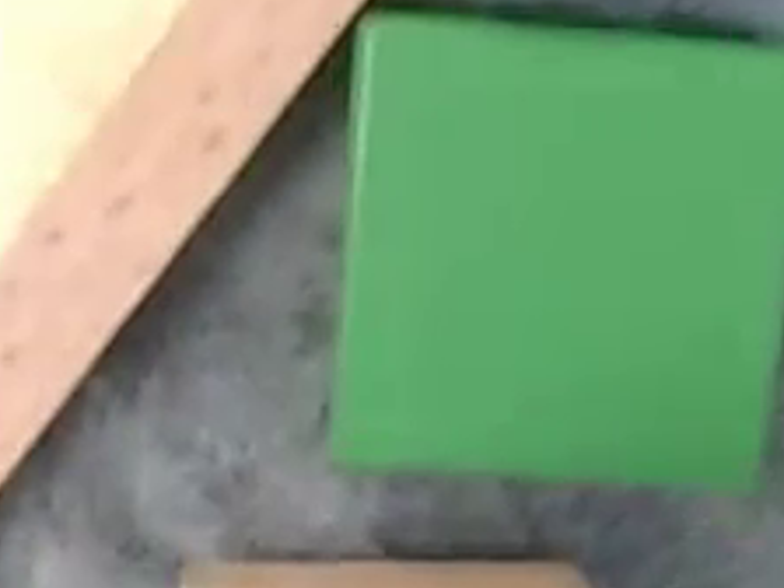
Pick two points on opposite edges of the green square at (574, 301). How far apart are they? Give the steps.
Physical size ≈ 3.5 cm
Edge pixels: (562, 477), (593, 33)
Size in the image = √((593 − 562)² + (477 − 33)²) = 445 px
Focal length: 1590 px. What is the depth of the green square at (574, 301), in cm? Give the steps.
Distance = focal length × physical size ÷ size in the image = 1590 × 3.5 ÷ 445 = 12.5 cm
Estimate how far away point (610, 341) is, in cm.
12.7
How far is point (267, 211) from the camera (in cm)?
13.2
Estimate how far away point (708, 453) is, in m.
0.13
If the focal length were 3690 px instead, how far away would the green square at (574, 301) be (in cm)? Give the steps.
Distance = focal length × physical size ÷ size in the image = 3690 × 3.5 ÷ 445 = 29.0 cm
